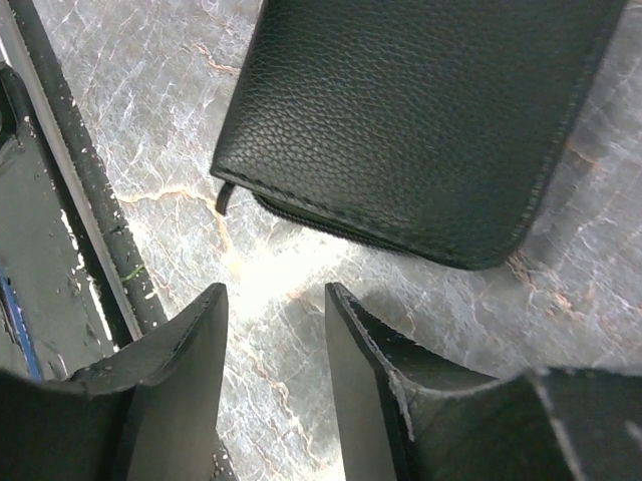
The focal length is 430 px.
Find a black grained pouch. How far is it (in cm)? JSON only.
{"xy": [407, 100], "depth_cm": 13.0}
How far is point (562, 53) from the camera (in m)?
0.117
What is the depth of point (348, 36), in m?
0.136
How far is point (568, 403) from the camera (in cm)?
3.2
